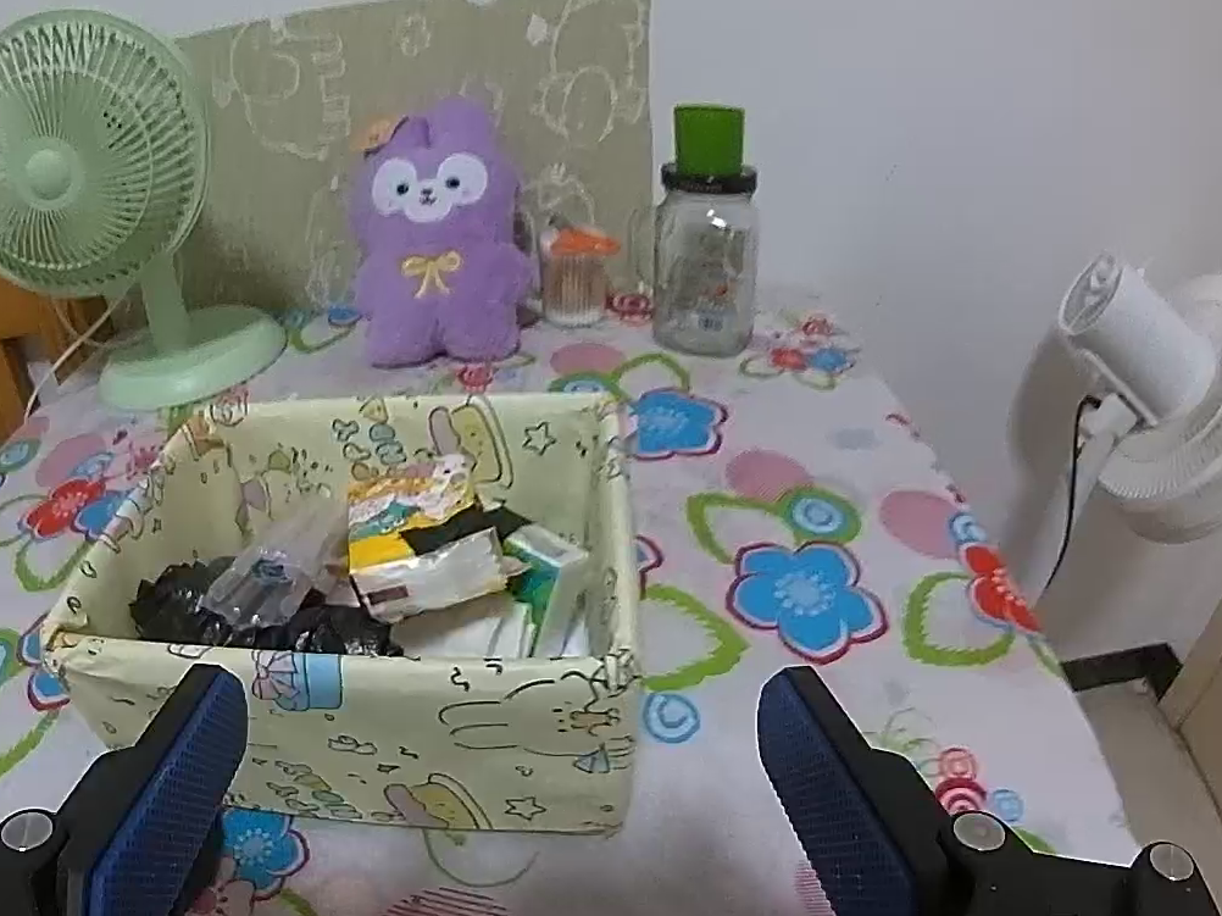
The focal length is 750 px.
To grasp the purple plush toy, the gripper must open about 12 centimeters.
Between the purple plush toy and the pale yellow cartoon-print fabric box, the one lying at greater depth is the purple plush toy.
